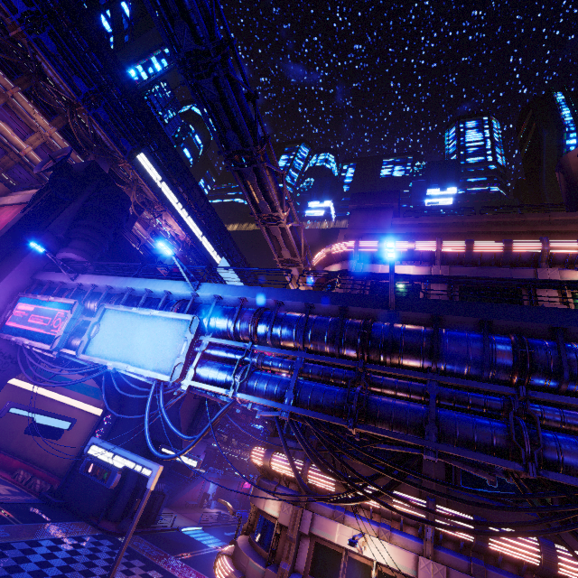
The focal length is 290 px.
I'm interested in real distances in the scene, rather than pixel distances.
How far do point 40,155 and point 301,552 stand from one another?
172 ft

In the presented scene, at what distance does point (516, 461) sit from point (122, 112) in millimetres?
56931

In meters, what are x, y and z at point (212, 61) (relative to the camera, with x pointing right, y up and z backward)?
(-3.61, 10.74, -13.66)

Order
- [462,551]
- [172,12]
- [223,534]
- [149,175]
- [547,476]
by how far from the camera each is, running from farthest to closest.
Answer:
[149,175], [223,534], [172,12], [462,551], [547,476]

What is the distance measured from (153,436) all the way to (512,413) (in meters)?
34.9

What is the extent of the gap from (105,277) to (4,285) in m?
8.54

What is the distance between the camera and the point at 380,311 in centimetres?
1152

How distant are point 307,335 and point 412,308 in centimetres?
427

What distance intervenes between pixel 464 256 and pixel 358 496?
1421cm

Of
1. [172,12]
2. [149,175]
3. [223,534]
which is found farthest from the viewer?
[149,175]

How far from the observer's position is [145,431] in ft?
44.0

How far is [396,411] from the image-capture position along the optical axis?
1010 centimetres

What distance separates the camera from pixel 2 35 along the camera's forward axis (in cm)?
3438

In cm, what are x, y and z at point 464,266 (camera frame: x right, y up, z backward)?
(1038, 131, -1708)

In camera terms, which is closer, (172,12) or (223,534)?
(172,12)

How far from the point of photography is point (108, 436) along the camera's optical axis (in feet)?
102

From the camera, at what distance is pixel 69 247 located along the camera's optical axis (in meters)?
22.2

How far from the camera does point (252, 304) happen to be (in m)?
14.6

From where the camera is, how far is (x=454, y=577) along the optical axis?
1008 centimetres

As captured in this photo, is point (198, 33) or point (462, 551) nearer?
point (462, 551)

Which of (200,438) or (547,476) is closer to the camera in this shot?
(547,476)

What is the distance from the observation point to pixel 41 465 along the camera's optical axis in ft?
104

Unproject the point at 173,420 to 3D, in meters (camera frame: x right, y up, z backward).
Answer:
(-12.23, -13.96, -30.70)
